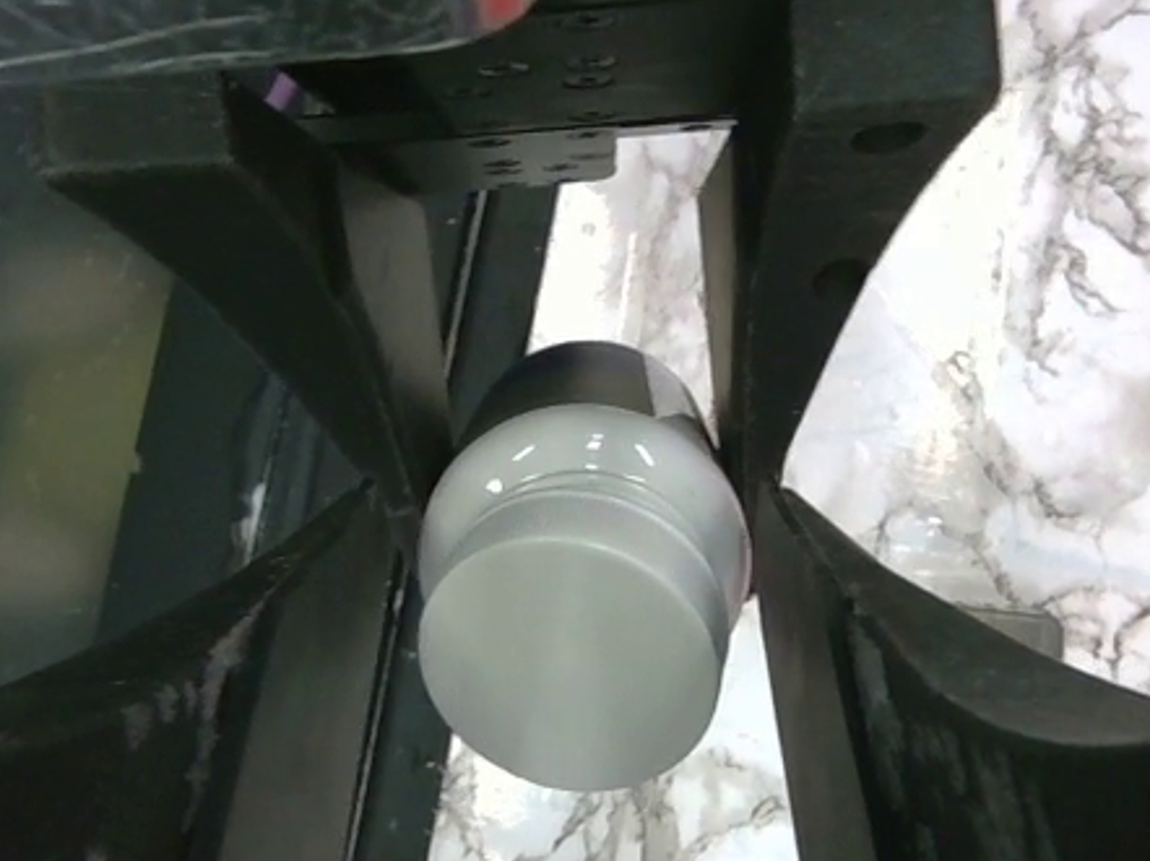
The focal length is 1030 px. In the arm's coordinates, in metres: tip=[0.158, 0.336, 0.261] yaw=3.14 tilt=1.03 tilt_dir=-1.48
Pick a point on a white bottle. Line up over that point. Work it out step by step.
White bottle: pixel (586, 552)
Where the gripper would land: (571, 512)
Gap right in the image ~ 0.007 m
Gap up in the image ~ -0.005 m
Image right, in the arm's axes = (cos(yaw), sin(yaw)) = (cos(3.14), sin(3.14)) = (-1.000, 0.002)
Image up, in the arm's axes = (-sin(yaw), cos(yaw)) = (-0.002, -1.000)
Move = gap right * image right + gap up * image up = 0.007 * (-1.000, 0.002) + (-0.005) * (-0.002, -1.000) = (-0.007, 0.005) m
Goal = tip + move = (0.158, 0.336) + (-0.007, 0.005) = (0.151, 0.341) m
Distance to move = sqrt((-0.007)**2 + 0.005**2) = 0.009 m
Lined up before moving (within 0.02 m)? 0.009 < 0.02, so yes
